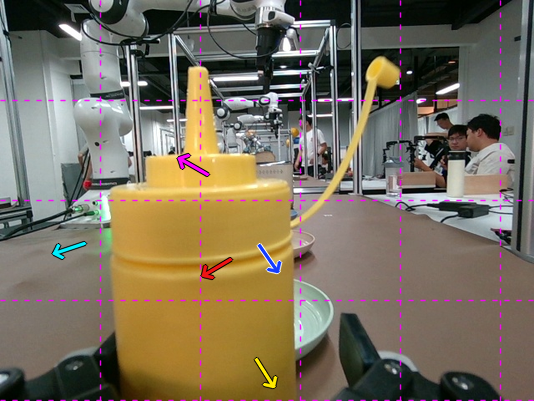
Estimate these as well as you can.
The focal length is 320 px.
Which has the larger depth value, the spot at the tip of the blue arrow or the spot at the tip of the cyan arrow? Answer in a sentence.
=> The spot at the tip of the cyan arrow is farther.
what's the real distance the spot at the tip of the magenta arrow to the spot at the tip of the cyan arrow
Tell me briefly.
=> Somewhere around 74.6 cm.
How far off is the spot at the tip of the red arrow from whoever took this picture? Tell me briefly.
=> Somewhere near 9.1 cm.
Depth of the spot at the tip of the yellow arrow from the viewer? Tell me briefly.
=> Around 10.3 cm.
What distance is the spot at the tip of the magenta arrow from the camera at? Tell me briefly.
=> 9.6 cm, roughly.
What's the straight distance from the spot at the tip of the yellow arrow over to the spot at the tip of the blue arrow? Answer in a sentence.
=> They're about 3.7 cm apart.
